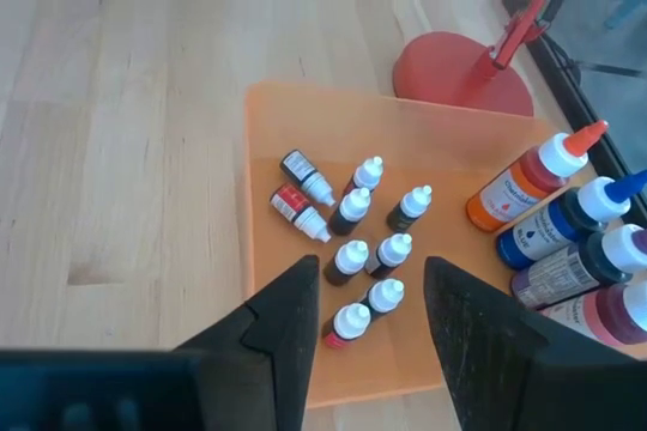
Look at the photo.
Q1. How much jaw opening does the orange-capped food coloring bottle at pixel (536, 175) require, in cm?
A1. 3.5

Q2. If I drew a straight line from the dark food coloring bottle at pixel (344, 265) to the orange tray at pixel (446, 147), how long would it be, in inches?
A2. 5.9

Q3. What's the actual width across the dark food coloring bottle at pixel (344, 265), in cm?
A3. 1.7

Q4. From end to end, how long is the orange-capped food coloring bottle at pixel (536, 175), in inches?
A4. 4.6

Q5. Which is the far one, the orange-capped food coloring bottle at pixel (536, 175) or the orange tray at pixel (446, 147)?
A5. orange tray

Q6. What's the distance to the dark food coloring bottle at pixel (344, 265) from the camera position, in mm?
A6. 237

